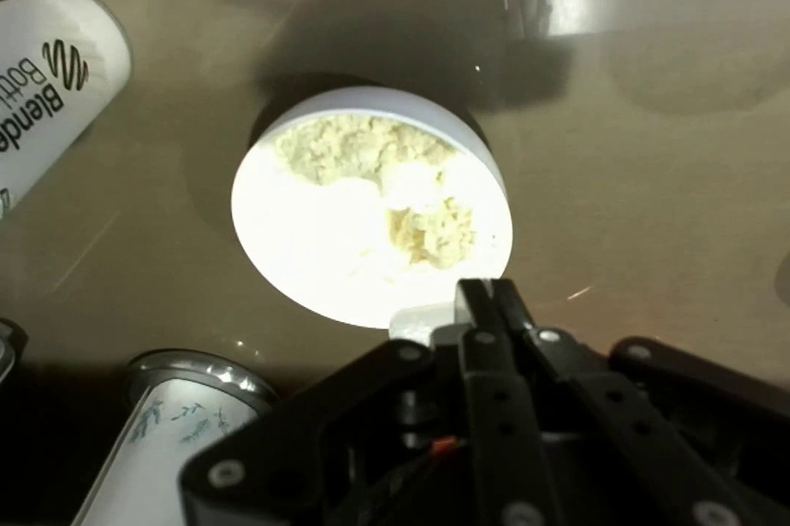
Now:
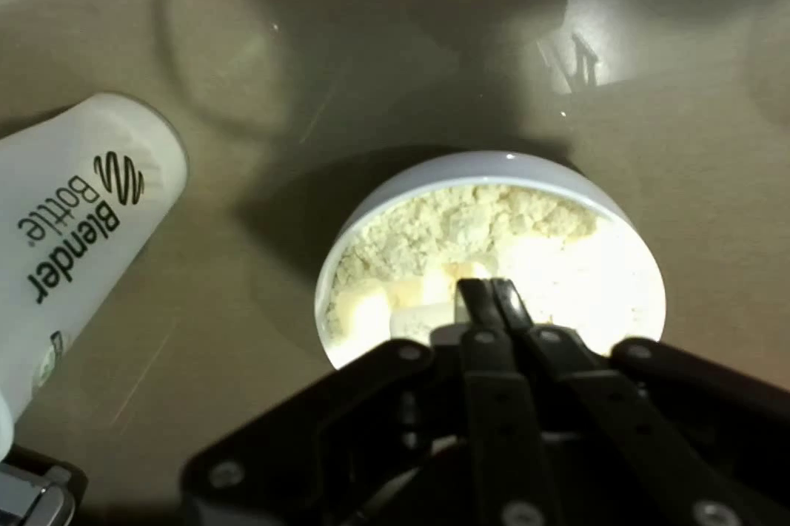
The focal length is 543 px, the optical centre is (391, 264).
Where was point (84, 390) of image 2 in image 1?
[27, 254]
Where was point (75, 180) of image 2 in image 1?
[25, 62]
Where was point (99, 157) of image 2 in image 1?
[47, 43]
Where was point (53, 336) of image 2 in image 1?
[2, 191]
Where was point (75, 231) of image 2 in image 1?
[23, 107]
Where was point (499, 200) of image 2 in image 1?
[390, 131]
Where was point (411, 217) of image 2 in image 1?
[316, 135]
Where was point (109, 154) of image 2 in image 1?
[57, 42]
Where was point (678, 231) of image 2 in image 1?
[547, 179]
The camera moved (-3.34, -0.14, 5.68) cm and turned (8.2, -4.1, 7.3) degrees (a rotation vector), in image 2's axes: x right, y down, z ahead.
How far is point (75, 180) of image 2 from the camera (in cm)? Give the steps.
Match in image 1: (25, 62)
Lens distortion: small
Corrected for the turn = (25, 62) rotated by (-8.2, 4.1, -7.3) degrees = (74, 194)
Disparity in y = 194 - 180 = 14 px
Pixels from centre = 194 - 264 = -70 px
Depth = (focal length * move down - pixels from centre * move ahead) / disparity = (543 * (-0.14) - (-70) * 5.68) / 14 = (-76.02 - (-397.6)) / 14 = 321.58 / 14 = 23.0 cm
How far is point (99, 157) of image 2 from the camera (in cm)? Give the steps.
Match in image 1: (47, 43)
Lens distortion: small
Corrected for the turn = (47, 43) rotated by (-8.2, 4.1, -7.3) degrees = (93, 175)
Disparity in y = 175 - 157 = 18 px
Pixels from centre = 175 - 264 = -89 px
Depth = (focal length * move down - pixels from centre * move ahead) / disparity = (543 * (-0.14) - (-89) * 5.68) / 18 = (-76.02 - (-505.52)) / 18 = 429.5 / 18 = 23.9 cm
